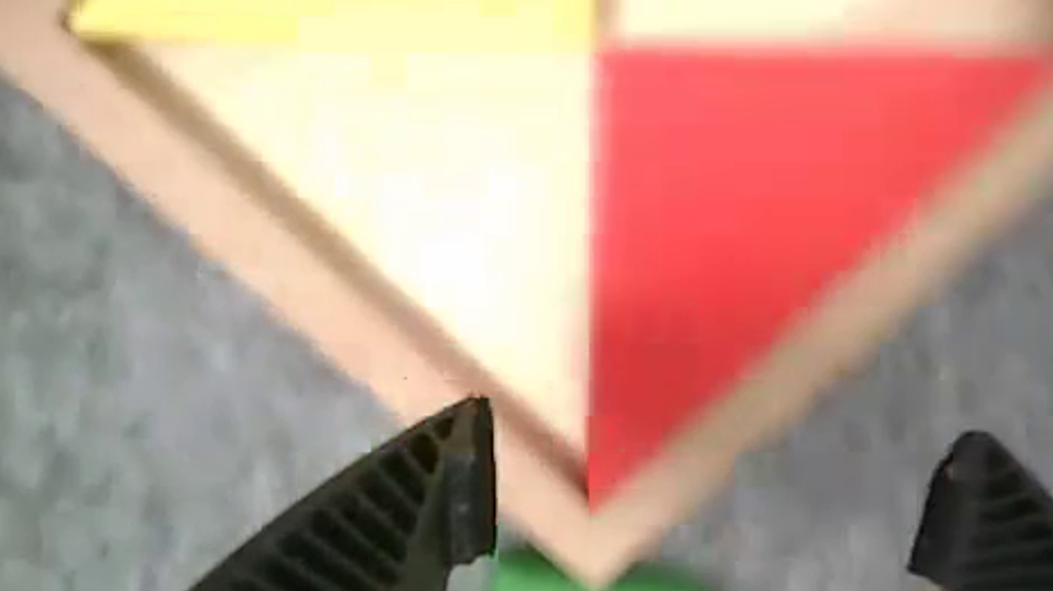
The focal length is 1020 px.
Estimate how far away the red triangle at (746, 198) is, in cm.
15.4
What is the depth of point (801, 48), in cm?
14.9
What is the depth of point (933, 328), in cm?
16.7
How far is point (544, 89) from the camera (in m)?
0.149
